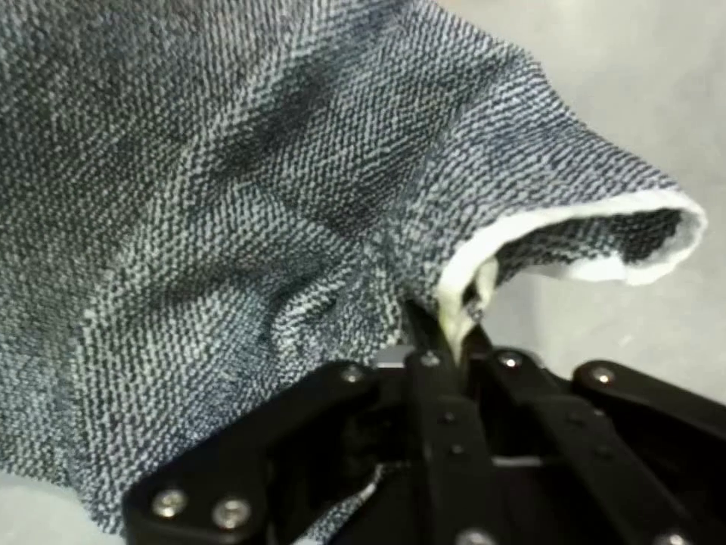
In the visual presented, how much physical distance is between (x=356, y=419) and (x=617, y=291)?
0.889 ft

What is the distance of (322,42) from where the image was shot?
0.191m

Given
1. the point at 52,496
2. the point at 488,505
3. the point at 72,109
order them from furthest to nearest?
the point at 52,496 > the point at 72,109 > the point at 488,505

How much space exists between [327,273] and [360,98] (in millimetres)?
65

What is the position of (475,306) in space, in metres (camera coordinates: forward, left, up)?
(0.158, -0.031, -0.009)

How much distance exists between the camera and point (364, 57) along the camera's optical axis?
0.651 feet

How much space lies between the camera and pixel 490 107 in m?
0.177

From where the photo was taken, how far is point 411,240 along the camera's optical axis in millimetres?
166

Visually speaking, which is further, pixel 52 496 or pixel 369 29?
pixel 52 496

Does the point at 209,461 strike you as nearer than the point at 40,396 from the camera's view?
Yes

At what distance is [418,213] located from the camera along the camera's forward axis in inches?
6.56

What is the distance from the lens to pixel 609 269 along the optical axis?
0.565ft

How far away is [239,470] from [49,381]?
138mm

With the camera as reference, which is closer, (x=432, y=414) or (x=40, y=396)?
(x=432, y=414)

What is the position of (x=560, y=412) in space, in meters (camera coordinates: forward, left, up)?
(0.102, -0.035, -0.025)

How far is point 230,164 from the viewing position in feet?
0.637

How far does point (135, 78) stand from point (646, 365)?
1.103ft

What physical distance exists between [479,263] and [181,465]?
0.311ft

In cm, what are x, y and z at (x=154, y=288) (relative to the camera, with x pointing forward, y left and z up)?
(18.9, 7.2, -0.6)

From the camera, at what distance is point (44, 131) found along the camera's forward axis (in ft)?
0.608

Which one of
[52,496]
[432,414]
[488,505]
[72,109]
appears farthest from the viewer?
[52,496]

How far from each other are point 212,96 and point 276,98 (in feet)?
0.078

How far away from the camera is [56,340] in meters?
0.192
